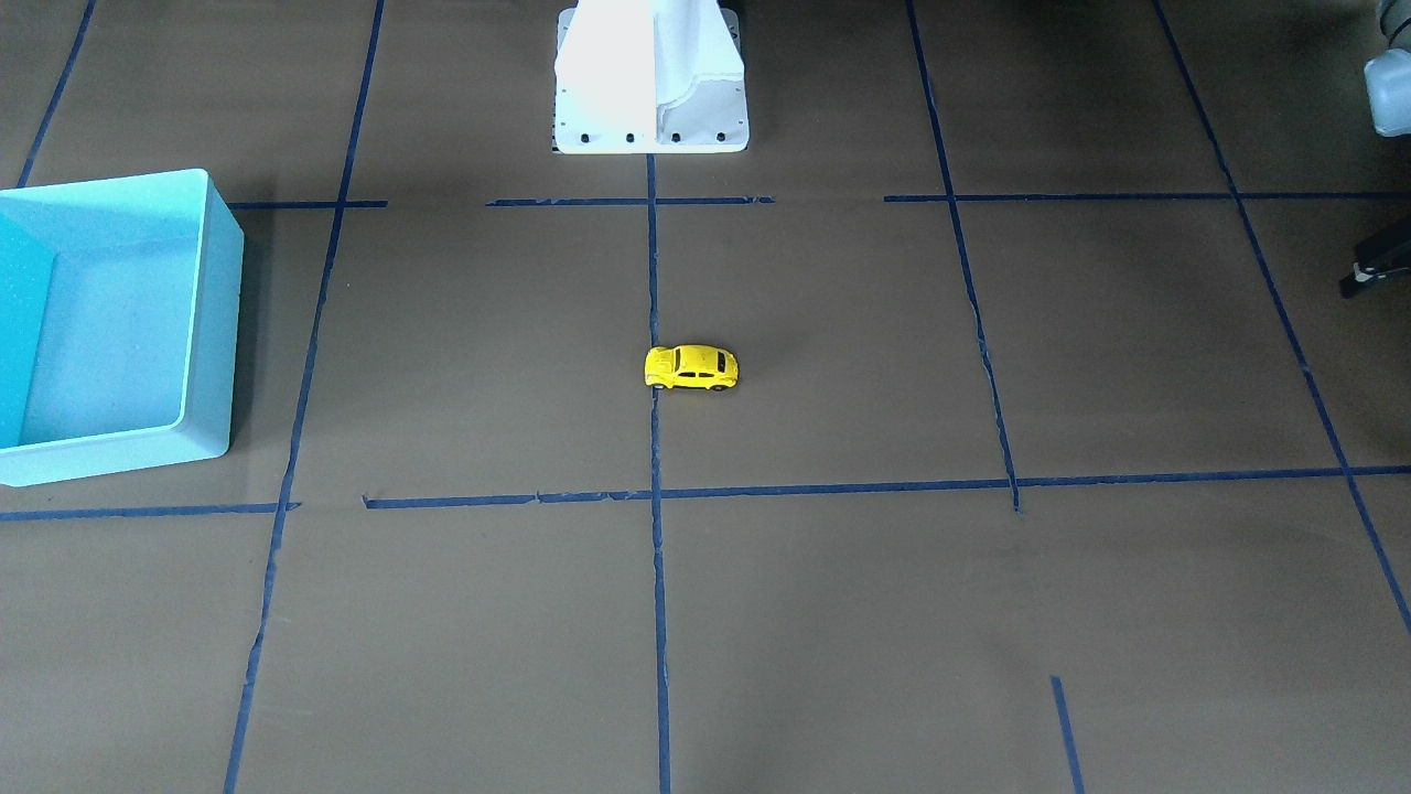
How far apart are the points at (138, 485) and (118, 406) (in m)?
0.099
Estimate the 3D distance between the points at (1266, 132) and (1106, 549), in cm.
70.3
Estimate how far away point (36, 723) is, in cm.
71.7
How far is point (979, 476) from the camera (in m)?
0.856
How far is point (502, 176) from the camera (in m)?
1.006
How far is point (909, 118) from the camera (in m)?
1.072
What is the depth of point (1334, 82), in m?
1.139
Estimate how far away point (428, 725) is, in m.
0.730
